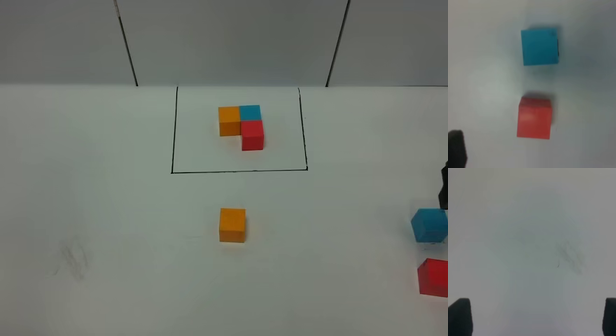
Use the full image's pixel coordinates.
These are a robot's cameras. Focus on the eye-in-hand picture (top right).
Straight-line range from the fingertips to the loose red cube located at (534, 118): 13 centimetres.
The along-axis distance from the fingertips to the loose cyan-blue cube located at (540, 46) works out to 14 centimetres.
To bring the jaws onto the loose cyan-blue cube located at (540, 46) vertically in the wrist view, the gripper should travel 2 centimetres up.
